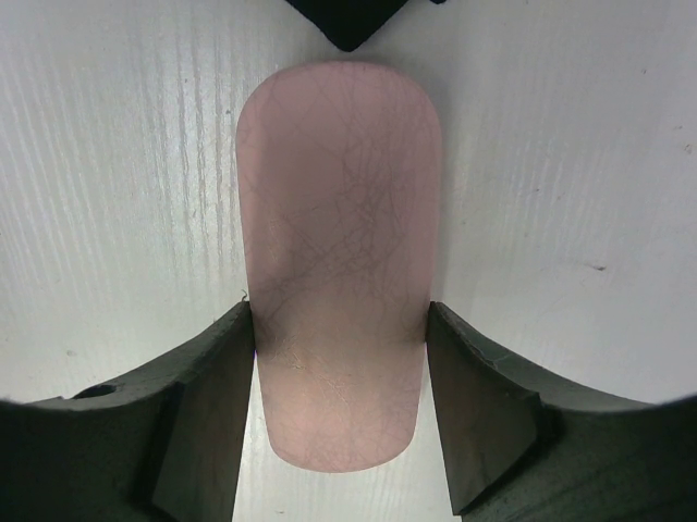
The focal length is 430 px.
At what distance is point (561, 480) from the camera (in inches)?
2.41

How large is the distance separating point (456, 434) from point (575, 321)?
98mm

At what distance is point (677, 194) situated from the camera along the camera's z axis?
15.4cm

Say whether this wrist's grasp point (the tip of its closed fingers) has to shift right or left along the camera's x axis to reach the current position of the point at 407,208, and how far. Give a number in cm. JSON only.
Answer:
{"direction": "right", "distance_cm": 2.0}

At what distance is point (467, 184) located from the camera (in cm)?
15.3

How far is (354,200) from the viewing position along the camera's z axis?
12.4 centimetres

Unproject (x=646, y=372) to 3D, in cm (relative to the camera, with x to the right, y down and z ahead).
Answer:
(13.5, 5.0, 19.1)

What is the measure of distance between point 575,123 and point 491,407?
4.24 inches

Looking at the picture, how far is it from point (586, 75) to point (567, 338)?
0.106 metres

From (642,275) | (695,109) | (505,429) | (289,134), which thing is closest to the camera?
(505,429)

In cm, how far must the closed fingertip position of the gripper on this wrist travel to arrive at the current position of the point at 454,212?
5.5

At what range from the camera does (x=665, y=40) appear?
0.132 meters

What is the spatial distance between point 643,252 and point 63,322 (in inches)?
9.41

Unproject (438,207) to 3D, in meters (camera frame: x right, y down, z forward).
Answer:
(0.030, -0.019, 0.143)

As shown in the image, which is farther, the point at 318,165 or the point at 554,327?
the point at 554,327

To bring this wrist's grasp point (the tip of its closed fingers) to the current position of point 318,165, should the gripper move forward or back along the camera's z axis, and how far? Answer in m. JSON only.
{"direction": "back", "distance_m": 0.030}

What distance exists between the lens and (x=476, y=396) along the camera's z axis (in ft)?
0.308

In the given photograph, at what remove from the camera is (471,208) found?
0.513 feet

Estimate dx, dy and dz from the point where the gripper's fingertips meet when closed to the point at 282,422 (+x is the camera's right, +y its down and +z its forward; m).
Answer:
(-0.022, 0.041, 0.005)

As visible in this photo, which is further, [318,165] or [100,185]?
[100,185]

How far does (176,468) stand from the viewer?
7.6 centimetres

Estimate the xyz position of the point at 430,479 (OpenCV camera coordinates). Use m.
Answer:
(0.043, 0.114, 0.222)

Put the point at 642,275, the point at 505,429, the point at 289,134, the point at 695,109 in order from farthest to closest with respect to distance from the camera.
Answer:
the point at 642,275 → the point at 695,109 → the point at 289,134 → the point at 505,429

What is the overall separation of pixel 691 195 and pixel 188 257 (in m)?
0.189

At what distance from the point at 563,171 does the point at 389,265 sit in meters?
0.074

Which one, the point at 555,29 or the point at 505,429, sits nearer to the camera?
the point at 505,429

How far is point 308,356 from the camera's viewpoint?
0.464 ft
